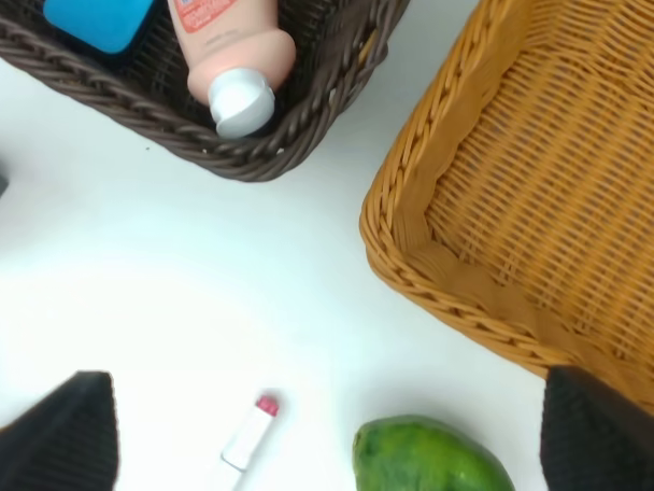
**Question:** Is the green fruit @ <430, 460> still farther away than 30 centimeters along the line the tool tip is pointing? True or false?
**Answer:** False.

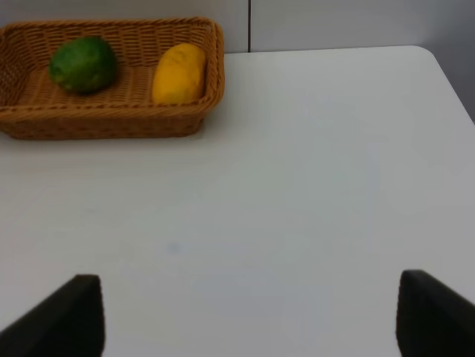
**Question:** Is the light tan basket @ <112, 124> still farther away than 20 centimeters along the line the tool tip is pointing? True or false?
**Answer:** True.

